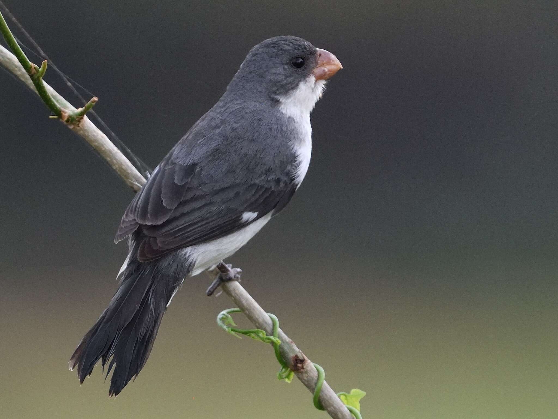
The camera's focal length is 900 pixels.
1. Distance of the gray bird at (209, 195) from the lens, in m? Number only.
0.231
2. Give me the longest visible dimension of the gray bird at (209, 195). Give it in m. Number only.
0.105
